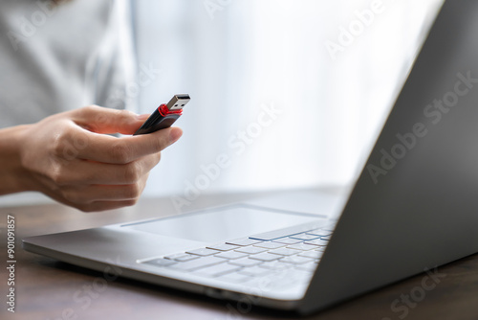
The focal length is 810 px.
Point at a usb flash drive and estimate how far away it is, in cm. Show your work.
Position in the image: (164, 115)
Opposite edges: (133, 134), (188, 96)
Size in pixels = sqrt((188 - 133)^2 + (134 - 96)^2) = 67 px
True size ≈ 4.7 cm
Depth = focal length * true size / size in pixels = 810 * 4.7 / 67 = 56.8 cm
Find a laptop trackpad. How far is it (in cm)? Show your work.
Position in the image: (223, 223)
Opposite edges: (123, 225), (318, 217)
Size in pixels = sqrt((318 - 123)^2 + (225 - 217)^2) = 195 px
True size ≈ 14.8 cm
Depth = focal length * true size / size in pixels = 810 * 14.8 / 195 = 61.5 cm
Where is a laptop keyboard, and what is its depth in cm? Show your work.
Position in the image: (253, 257)
Opposite edges: (142, 262), (324, 249)
Size in pixels = sqrt((324 - 142)^2 + (262 - 249)^2) = 182 px
True size ≈ 11.1 cm
Depth = focal length * true size / size in pixels = 810 * 11.1 / 182 = 49.4 cm
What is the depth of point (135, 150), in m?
0.578
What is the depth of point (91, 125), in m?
0.641
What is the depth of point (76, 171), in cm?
60.0
